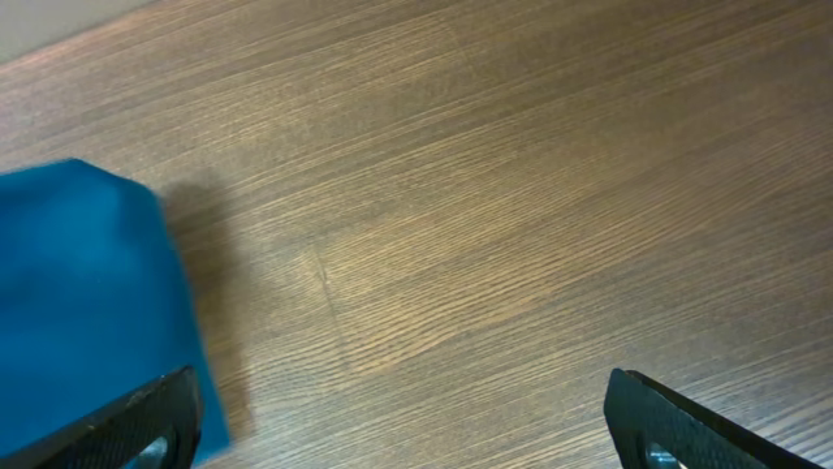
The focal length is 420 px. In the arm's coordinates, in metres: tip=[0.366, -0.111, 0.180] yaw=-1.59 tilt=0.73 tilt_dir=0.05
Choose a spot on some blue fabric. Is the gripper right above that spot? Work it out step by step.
Blue fabric: pixel (96, 308)
Where the gripper would land: (429, 373)
Offset right in the picture ≈ -0.221 m
Offset up in the picture ≈ 0.039 m
Picture right, in the arm's axes = (cos(yaw), sin(yaw)) = (cos(-1.59), sin(-1.59)) = (-0.019, -1.000)
Picture up, in the arm's axes = (-sin(yaw), cos(yaw)) = (1.000, -0.019)
Move = offset right × picture right + offset up × picture up = -0.221 × (-0.019, -1.000) + 0.039 × (1.000, -0.019) = (0.043, 0.220) m
Goal = tip + move = (0.366, -0.111) + (0.043, 0.220) = (0.409, 0.109) m
Length of the move = √(0.043² + 0.220²) = 0.224 m
Lined up (within 0.02 m)? 0.224 ≥ 0.02, so no
